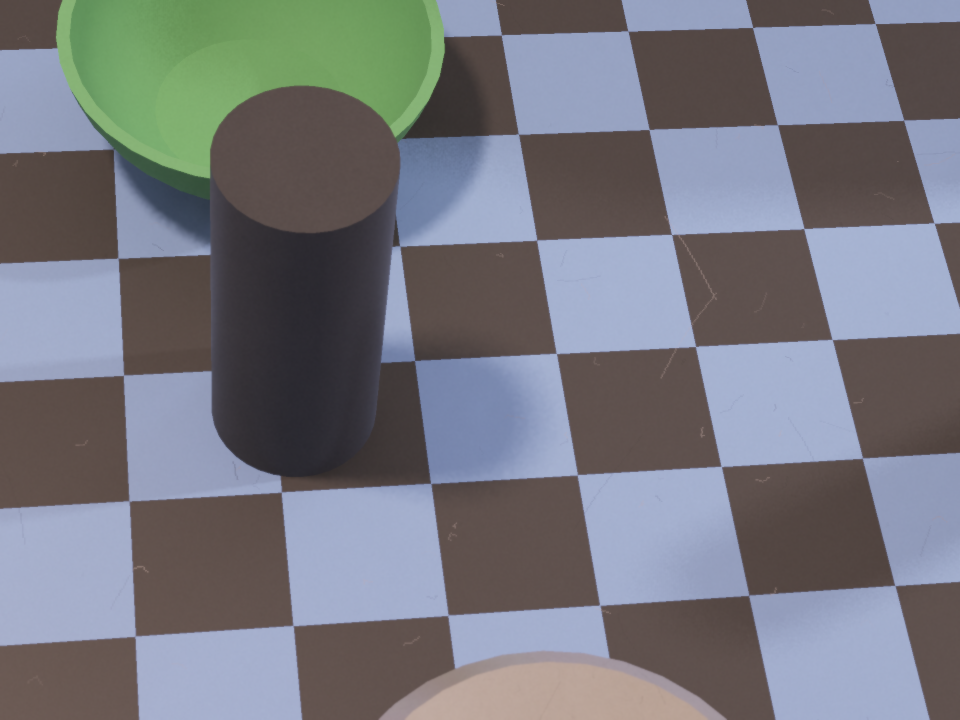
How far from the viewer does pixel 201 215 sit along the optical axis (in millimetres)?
537

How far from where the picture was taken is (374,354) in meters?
0.478

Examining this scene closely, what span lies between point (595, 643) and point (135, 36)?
0.187 metres

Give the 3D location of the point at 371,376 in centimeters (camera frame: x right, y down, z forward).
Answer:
(-2.3, 0.3, 48.4)

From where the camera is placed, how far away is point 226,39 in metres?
0.563

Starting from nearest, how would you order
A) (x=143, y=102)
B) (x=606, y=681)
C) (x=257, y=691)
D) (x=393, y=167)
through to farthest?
(x=606, y=681) → (x=393, y=167) → (x=257, y=691) → (x=143, y=102)

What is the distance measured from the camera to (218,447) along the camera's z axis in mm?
501

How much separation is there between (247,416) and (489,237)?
87 millimetres

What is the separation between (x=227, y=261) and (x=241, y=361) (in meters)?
0.030

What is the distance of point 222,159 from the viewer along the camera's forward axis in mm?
436

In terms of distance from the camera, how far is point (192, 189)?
0.513 metres

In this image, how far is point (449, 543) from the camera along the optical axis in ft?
1.617

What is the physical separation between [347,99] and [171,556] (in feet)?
0.351

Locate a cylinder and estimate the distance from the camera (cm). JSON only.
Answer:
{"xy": [299, 276], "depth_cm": 43.9}

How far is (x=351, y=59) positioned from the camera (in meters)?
0.559

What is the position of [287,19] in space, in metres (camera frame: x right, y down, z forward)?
(-0.047, -0.083, 0.564)

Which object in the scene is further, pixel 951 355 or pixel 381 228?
pixel 951 355

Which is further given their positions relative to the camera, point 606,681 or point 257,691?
point 257,691
